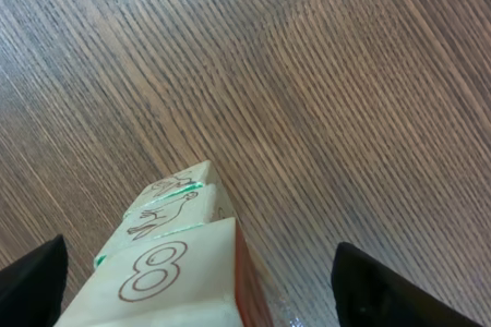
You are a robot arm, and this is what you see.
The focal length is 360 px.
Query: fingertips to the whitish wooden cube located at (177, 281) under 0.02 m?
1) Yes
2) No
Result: 2)
